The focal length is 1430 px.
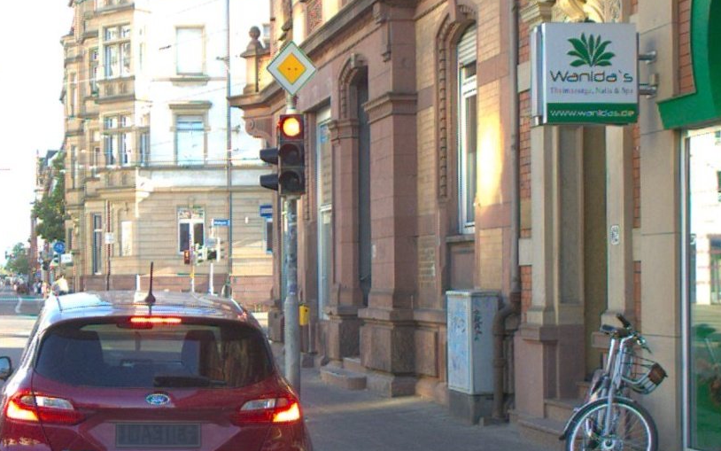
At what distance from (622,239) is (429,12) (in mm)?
6143

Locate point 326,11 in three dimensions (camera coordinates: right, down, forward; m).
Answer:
(-0.52, -2.99, 21.30)

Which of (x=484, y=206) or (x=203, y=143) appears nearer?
(x=484, y=206)

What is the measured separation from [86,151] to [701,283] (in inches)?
2481

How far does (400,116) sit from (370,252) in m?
3.22

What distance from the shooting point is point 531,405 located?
13894 millimetres

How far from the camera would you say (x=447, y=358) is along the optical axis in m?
16.6

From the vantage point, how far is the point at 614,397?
10.3 metres

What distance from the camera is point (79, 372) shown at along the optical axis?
6.76 metres

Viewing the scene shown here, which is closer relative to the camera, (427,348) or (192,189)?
(427,348)

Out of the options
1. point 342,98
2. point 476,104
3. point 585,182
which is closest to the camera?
point 585,182

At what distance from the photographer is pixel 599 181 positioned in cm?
1347

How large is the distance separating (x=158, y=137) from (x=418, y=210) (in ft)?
159

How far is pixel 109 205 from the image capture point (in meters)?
69.9

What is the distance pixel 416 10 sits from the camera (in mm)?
17763

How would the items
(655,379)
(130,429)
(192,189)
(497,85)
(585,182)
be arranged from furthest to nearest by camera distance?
1. (192,189)
2. (497,85)
3. (585,182)
4. (655,379)
5. (130,429)

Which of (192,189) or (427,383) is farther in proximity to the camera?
(192,189)

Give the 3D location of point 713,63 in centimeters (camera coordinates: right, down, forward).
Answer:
(233, -102, 992)

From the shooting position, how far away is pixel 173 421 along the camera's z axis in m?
6.82

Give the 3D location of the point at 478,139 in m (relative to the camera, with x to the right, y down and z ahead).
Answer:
(1.35, -0.95, 16.98)

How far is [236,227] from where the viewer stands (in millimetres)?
65359

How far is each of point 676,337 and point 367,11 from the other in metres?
8.70

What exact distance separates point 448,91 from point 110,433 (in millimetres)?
10791
